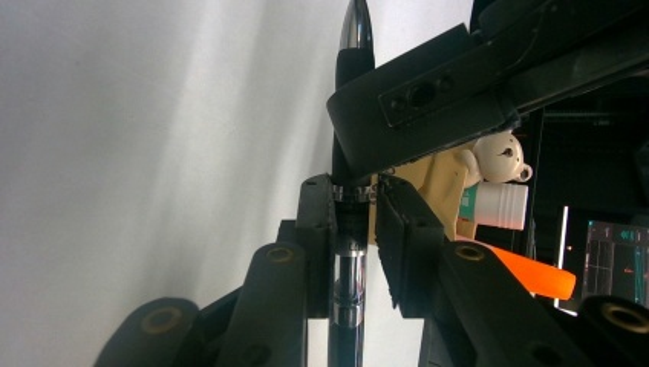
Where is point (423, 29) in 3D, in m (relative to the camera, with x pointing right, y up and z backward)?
(0.100, 0.155, -0.331)

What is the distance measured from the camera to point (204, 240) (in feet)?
0.43

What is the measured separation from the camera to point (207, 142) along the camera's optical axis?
12.9 centimetres

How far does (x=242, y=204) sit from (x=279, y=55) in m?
0.07

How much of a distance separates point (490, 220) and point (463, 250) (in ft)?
0.45

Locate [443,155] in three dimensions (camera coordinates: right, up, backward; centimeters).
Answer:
(6.7, 1.6, -18.4)

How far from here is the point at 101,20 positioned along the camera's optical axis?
95 mm

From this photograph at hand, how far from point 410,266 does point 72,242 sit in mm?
93

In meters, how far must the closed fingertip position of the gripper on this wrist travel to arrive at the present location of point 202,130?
0.06

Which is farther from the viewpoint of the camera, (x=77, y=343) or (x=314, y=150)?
(x=314, y=150)

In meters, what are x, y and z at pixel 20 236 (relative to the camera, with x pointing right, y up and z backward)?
(-0.077, -0.013, -0.084)

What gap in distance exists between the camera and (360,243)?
8.9cm

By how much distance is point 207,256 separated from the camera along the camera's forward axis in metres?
0.13

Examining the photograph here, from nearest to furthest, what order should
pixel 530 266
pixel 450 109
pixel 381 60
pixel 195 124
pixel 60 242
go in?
pixel 450 109
pixel 60 242
pixel 195 124
pixel 530 266
pixel 381 60

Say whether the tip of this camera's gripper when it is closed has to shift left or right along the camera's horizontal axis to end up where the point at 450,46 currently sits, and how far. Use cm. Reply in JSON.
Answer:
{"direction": "right", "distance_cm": 1.6}

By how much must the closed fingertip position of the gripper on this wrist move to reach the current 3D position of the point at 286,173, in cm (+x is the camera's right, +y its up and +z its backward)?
(-2.8, 1.4, -6.0)

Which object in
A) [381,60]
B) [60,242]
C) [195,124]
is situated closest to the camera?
[60,242]

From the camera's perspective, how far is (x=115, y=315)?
10.5cm

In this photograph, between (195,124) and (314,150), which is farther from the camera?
(314,150)

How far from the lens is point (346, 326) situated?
8.8cm

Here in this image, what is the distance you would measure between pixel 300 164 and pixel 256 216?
0.04 m

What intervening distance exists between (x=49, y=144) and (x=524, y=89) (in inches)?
4.59

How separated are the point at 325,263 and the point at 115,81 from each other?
3.31 inches

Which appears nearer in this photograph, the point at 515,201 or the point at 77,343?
the point at 77,343

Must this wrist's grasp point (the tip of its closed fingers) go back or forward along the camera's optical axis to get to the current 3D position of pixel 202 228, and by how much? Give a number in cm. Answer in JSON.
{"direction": "forward", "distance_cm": 1.9}

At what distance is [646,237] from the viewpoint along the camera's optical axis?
1.25 m

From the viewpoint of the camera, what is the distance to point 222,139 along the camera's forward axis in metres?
0.14
